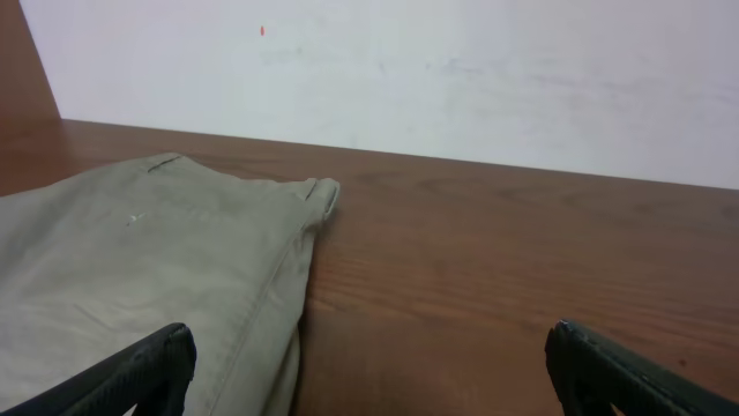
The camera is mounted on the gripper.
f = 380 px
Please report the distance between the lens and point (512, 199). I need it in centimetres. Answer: 51.8 cm
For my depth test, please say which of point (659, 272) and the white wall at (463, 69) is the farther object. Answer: The white wall at (463, 69)
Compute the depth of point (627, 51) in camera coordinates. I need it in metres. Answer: 0.522 m
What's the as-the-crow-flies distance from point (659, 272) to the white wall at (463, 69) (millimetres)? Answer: 356 mm
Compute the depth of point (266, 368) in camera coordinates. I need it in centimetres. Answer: 20.8 cm
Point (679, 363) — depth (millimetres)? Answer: 304 mm
